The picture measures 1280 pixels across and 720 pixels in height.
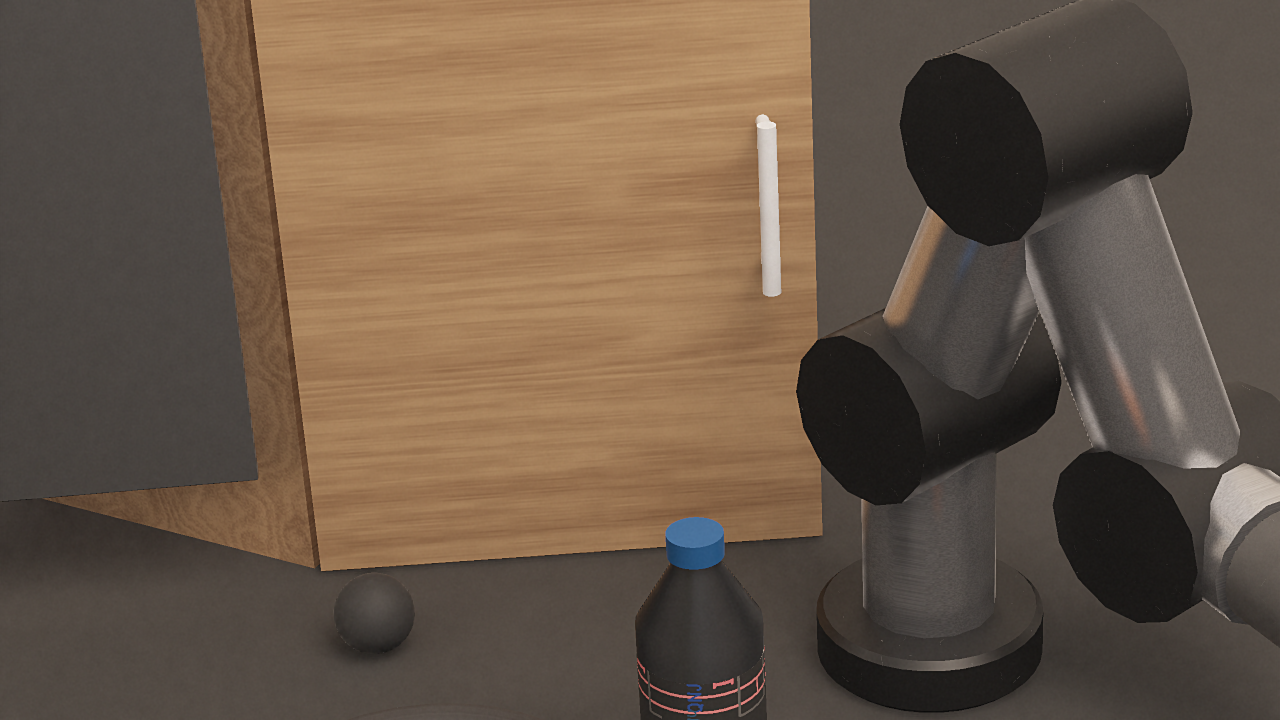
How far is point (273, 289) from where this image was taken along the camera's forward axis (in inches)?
65.76

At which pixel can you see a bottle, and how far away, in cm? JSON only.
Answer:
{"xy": [700, 635], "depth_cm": 143.3}

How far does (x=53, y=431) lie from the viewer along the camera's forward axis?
1673 mm

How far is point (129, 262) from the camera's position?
1626mm

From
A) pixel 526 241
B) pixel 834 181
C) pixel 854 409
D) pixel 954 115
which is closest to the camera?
pixel 954 115

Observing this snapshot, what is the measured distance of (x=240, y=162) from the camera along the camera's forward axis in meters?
1.64

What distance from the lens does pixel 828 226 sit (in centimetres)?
216.3

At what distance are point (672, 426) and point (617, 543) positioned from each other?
8.9 centimetres

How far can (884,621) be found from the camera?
1602mm

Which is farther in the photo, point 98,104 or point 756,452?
point 756,452

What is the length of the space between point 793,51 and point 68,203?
42.4 centimetres

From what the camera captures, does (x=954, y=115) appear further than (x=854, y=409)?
No

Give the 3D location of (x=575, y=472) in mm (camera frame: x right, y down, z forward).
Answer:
(-40, 69, 1727)

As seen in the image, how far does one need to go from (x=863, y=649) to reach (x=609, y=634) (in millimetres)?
170

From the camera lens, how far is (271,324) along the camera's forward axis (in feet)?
5.53

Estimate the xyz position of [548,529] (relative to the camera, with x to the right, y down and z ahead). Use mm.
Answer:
(-57, 106, 1745)

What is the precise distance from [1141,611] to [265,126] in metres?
0.57

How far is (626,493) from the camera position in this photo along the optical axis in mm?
1736
